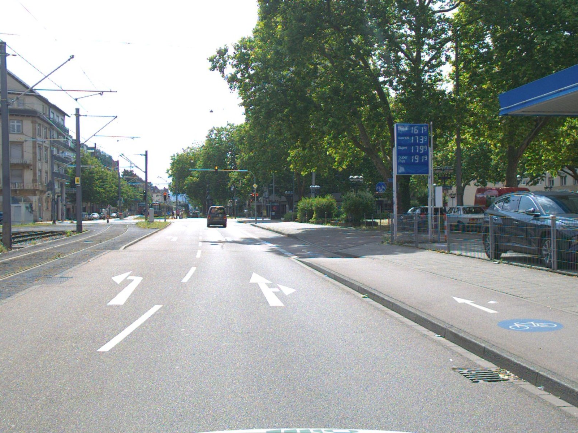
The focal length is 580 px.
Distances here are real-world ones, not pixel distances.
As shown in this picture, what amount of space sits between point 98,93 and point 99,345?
1824cm

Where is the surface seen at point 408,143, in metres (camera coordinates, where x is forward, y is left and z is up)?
(22.23, -4.56, 2.64)

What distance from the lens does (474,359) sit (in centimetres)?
607

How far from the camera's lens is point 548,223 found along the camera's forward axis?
39.7ft

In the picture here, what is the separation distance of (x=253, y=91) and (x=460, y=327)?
31.7 metres

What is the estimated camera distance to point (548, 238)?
40.0 feet

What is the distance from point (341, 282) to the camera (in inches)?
494

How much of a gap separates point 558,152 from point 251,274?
40710 mm

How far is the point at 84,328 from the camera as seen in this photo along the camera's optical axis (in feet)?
24.0

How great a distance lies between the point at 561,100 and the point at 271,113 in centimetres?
2040

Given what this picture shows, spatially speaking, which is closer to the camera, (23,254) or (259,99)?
(23,254)

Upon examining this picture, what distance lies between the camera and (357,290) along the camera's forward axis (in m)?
11.2

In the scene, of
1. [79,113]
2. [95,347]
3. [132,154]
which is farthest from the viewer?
[132,154]

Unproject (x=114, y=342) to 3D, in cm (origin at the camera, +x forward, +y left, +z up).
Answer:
(668, 201, -138)

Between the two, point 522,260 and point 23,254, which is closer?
point 522,260

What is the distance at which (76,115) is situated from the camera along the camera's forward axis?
36.6 meters

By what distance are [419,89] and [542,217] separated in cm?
2453

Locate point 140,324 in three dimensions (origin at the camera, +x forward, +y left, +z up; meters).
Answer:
(7.58, 1.93, -1.35)

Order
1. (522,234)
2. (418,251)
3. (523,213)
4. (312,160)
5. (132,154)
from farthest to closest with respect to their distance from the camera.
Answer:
1. (132,154)
2. (312,160)
3. (418,251)
4. (523,213)
5. (522,234)

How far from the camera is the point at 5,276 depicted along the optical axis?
12854 millimetres

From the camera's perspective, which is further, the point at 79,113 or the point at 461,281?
the point at 79,113

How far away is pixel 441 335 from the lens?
24.0 ft

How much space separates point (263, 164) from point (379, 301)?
67045 mm
